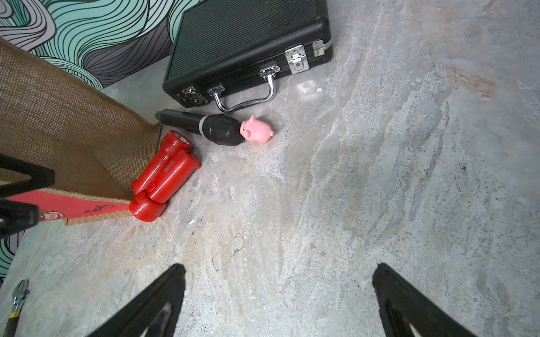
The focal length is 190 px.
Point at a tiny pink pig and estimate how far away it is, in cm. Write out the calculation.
Location: (256, 130)
Opposite edges: (245, 121), (267, 141)
Size in pixels = √((267 - 245)² + (141 - 121)²) = 30 px
Physical size ≈ 4.1 cm
Depth = focal length · physical size / size in pixels = 190 · 4.1 / 30 = 26.0 cm
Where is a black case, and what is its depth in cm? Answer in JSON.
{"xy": [235, 38], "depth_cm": 30.7}
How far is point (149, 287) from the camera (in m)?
0.078
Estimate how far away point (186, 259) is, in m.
0.277
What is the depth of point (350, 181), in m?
0.226
